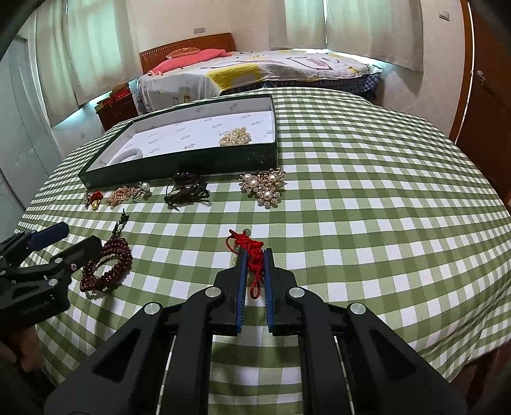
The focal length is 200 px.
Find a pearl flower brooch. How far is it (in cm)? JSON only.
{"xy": [263, 183], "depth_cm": 19.4}
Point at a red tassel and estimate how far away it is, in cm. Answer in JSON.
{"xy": [252, 247], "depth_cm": 13.1}
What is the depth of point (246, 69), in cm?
61.1
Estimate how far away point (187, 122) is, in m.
0.371
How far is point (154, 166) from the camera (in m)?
0.221
